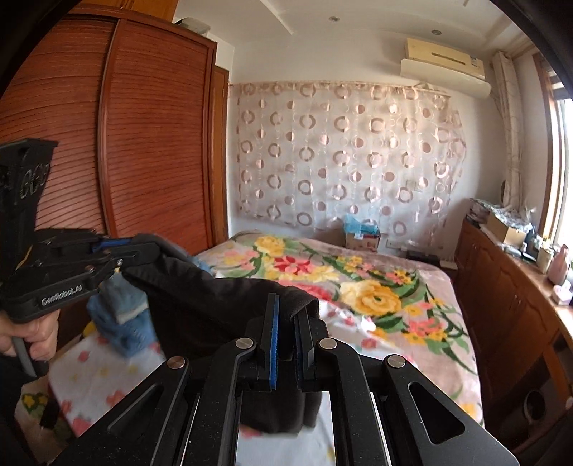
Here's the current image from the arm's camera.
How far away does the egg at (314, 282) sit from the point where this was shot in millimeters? Egg not found.
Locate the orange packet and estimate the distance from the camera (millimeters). No orange packet in this image.
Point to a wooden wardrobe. (143, 143)
